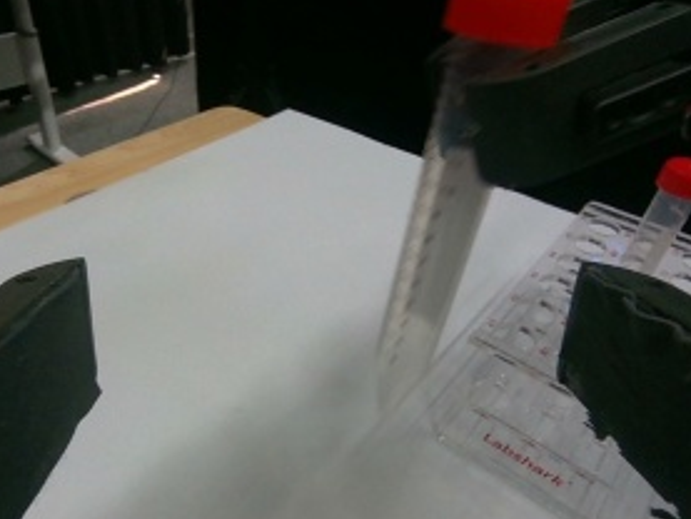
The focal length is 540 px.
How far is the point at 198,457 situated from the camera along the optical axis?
9.94 inches

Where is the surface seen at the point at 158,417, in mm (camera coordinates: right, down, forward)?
(-96, 81, 267)

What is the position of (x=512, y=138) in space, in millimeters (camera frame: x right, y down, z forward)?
(32, -23, 110)

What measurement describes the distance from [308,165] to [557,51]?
0.403 metres

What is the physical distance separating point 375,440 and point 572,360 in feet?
0.634

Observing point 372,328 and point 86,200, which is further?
point 86,200

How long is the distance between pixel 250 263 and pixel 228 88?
122.0 centimetres

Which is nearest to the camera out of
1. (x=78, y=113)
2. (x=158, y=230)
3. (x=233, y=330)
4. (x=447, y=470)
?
(x=447, y=470)

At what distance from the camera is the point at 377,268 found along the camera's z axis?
0.390 metres

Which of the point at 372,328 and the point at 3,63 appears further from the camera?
the point at 3,63

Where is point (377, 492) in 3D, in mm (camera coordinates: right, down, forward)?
(14, 108, 253)

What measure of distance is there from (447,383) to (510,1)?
237 mm

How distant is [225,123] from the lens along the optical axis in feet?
1.999

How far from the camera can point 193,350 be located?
1.006 ft

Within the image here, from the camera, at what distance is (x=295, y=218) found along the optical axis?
1.416ft

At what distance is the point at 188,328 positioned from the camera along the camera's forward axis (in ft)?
1.052

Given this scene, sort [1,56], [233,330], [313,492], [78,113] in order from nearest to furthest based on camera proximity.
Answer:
[313,492], [233,330], [1,56], [78,113]

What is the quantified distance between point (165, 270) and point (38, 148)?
1.663m

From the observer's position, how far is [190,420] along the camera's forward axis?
10.58 inches

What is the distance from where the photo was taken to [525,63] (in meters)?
0.110

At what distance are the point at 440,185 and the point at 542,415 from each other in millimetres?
183

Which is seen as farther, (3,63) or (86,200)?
(3,63)

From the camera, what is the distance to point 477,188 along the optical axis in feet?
0.435
